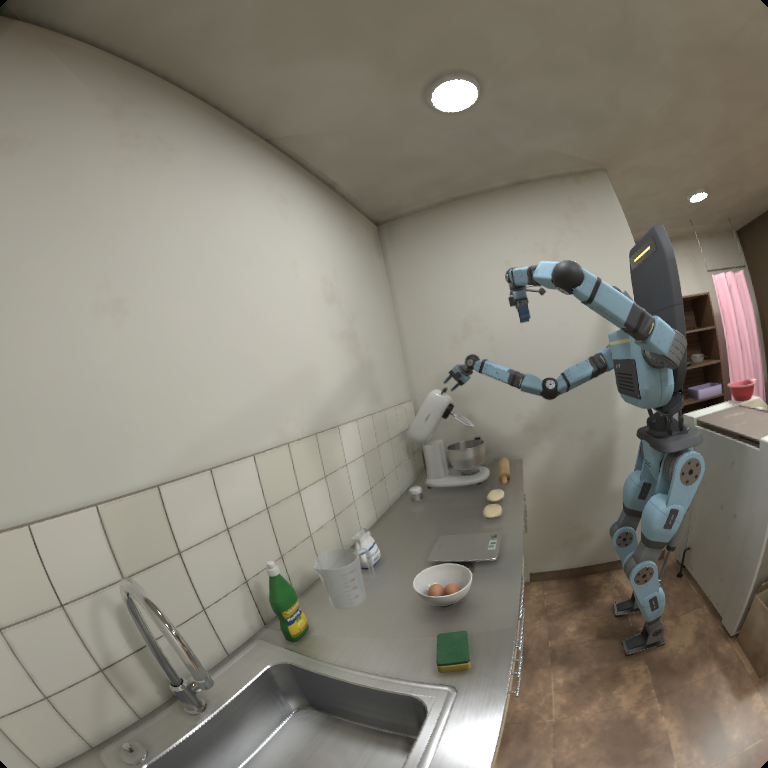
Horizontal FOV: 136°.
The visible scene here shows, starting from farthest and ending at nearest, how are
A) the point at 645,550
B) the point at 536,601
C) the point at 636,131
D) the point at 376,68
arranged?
the point at 536,601 → the point at 636,131 → the point at 645,550 → the point at 376,68

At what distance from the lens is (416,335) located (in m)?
1.966

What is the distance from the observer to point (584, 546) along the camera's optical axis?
160.4 cm

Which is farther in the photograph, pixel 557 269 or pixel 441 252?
pixel 441 252

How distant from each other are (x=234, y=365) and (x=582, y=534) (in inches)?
81.83

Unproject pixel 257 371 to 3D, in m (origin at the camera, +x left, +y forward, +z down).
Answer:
(0.358, 0.869, -0.035)

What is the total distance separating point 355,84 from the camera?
2.630 ft

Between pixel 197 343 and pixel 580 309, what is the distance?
1819 millimetres

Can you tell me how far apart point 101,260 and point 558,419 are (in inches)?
80.32

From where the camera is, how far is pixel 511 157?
1.343 meters

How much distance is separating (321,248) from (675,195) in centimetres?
280.0

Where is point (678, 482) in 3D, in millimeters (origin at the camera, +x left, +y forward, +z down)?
(-1070, 794, 358)

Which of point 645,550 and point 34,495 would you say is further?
point 645,550

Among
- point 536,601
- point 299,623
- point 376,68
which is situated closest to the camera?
point 299,623

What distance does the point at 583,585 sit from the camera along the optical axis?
4.932 feet

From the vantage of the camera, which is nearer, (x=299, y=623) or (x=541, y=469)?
(x=299, y=623)

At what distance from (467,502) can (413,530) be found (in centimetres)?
30.4

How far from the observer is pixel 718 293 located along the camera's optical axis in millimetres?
1901

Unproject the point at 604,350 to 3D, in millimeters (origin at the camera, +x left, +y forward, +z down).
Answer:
(-1019, 1254, -155)

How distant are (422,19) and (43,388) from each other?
1332 millimetres

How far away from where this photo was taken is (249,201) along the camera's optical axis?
907 millimetres

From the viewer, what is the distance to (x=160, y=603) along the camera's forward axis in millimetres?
435

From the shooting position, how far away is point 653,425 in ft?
3.362
